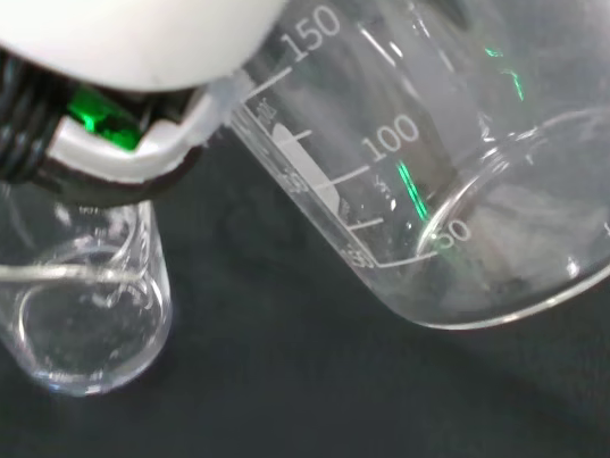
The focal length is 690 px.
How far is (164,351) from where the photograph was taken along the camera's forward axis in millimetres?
285

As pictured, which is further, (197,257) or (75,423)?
(197,257)

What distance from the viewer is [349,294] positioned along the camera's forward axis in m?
0.31

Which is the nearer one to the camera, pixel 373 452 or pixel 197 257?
pixel 373 452

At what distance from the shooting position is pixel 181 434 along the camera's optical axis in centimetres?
26.7

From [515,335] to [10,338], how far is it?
0.21 m

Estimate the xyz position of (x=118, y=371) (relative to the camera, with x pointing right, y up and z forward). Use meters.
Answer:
(-0.075, -0.057, 0.277)

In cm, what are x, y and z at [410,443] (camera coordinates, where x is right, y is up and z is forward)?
(4.1, -8.4, 27.2)

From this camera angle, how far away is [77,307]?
0.944 ft

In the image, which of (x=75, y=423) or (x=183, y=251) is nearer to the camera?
(x=75, y=423)

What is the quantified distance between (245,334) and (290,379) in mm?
27

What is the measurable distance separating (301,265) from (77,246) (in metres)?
0.10

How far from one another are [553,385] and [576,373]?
0.01 metres

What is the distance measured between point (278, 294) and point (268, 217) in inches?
1.62

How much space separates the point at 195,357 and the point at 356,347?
67mm

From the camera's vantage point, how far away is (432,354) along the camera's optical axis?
29.4 cm

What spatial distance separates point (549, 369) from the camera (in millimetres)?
294

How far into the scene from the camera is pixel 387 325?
30.0cm

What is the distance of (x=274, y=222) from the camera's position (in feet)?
1.06

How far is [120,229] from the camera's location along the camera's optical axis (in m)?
0.31

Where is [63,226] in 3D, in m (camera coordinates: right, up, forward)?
(-0.108, 0.001, 0.309)
